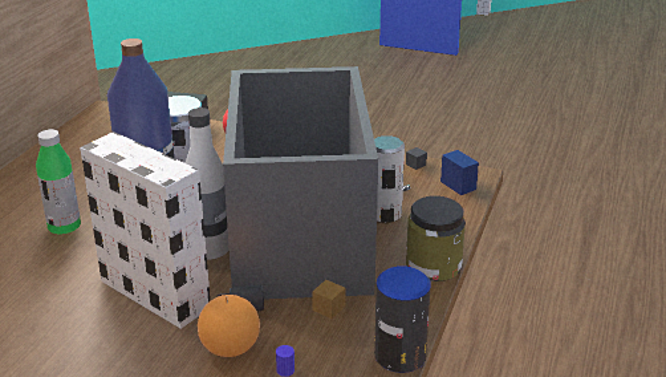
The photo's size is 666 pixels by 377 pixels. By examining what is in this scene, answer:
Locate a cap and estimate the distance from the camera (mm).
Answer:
[285, 360], 1098 mm

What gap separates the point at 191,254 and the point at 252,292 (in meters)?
0.10

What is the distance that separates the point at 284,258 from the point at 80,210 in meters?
0.42

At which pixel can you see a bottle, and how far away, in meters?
(57, 185), 1.336 meters

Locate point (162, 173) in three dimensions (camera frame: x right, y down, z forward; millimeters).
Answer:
(-214, -19, 1102)

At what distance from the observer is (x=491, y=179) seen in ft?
4.99

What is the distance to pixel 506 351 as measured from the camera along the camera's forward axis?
2.38 meters

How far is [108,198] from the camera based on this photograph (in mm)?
1169

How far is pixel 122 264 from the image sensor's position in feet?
3.99

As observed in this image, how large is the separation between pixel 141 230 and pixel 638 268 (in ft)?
6.39

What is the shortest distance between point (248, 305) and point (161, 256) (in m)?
0.13

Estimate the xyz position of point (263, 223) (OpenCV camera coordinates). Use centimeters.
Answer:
(-9.3, 4.7, 117.7)

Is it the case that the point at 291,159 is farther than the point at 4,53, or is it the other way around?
the point at 4,53

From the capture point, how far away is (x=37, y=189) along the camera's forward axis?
1.50 m

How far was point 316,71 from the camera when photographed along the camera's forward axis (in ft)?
4.52

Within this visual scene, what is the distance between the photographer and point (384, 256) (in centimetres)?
132.9

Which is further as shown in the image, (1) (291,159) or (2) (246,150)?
(2) (246,150)

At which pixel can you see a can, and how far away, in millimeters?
[389,178], 1359 millimeters

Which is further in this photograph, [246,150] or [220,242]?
[246,150]

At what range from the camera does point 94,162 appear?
3.784 feet
